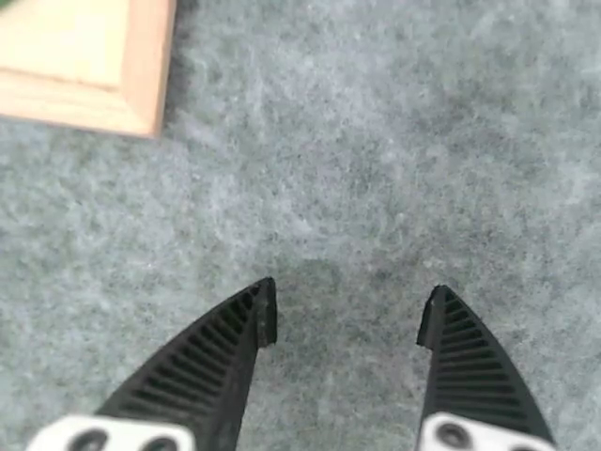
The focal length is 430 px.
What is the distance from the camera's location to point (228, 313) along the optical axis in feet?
0.34

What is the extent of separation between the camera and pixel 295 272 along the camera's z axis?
0.12m

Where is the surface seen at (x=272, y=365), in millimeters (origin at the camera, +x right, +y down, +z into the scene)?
(-7, 42, 125)

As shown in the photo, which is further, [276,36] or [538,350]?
[538,350]

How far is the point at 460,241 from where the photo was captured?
13.3cm

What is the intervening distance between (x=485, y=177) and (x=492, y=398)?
0.239 ft

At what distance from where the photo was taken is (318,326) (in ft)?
0.41

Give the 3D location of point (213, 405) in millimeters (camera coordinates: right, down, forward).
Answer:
(-15, 35, 80)

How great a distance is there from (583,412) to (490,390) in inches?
3.64

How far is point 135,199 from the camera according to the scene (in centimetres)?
11.6

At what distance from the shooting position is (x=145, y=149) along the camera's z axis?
4.56 inches

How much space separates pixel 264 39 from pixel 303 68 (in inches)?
0.52

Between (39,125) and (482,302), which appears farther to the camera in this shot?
(482,302)

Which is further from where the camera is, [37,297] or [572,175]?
[572,175]

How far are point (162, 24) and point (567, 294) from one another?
14.6 centimetres

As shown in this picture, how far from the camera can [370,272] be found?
0.420 ft

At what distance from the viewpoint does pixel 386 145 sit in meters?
0.13

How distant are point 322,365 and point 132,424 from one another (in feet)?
0.22

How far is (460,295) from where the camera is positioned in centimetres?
13.4

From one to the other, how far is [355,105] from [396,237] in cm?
4.1

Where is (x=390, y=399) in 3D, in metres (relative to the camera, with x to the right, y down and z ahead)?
(0.029, 0.055, 0.131)
